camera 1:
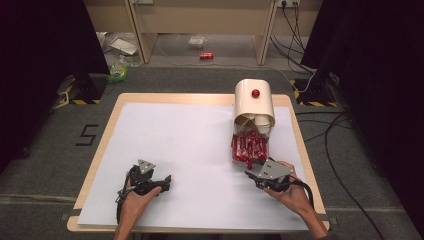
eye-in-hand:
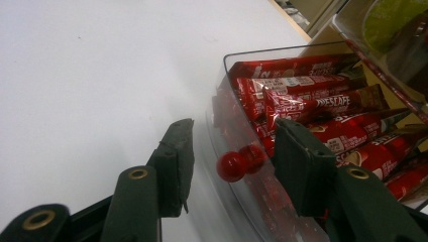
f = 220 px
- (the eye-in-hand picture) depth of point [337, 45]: 16.4cm
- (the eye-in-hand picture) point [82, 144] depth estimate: 14.1cm
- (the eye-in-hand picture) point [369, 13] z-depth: 13.2cm
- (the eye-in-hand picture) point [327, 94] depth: 15.6cm
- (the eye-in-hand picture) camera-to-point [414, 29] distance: 11.6cm
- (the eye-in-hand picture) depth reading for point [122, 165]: 14.4cm
